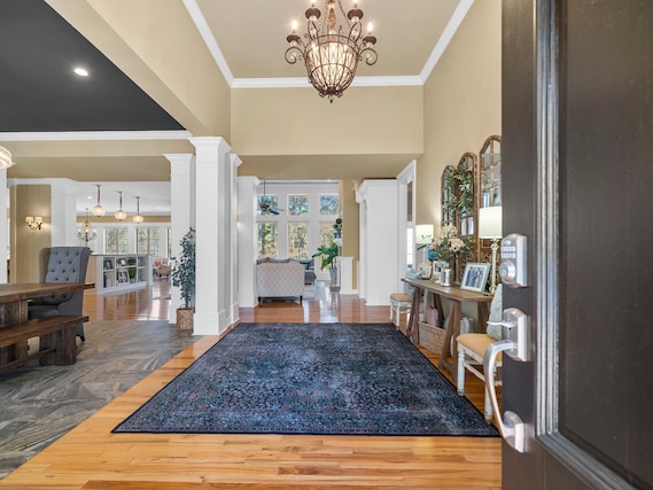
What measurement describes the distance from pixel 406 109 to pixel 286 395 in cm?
430

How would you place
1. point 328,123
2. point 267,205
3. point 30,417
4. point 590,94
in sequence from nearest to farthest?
point 590,94 < point 30,417 < point 328,123 < point 267,205

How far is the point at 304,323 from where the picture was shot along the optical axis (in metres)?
5.18

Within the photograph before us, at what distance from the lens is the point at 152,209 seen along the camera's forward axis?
14889 millimetres

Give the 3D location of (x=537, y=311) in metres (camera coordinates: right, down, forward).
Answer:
(0.35, 0.11, 0.58)

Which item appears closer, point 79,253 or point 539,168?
point 539,168

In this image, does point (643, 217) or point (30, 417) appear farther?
point (30, 417)

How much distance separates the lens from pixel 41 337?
3.50 metres

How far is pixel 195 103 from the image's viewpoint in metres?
3.80

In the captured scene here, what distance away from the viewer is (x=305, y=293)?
8.73 meters

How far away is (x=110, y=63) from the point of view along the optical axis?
365 centimetres

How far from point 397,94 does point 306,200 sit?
7005mm

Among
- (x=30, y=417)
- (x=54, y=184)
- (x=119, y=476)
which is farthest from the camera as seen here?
(x=54, y=184)

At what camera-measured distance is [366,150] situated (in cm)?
517

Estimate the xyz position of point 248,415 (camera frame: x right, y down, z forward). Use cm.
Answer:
(-53, 116, 233)

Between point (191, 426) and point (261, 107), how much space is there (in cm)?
441

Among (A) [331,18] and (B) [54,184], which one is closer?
(A) [331,18]

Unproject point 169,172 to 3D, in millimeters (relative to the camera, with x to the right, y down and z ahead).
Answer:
(-3036, -1395, 6629)

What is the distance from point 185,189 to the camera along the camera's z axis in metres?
5.46

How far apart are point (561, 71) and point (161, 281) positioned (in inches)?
539

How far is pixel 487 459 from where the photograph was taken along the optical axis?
1.91 m

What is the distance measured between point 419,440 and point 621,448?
187cm

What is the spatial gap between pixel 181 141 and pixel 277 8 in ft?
9.04
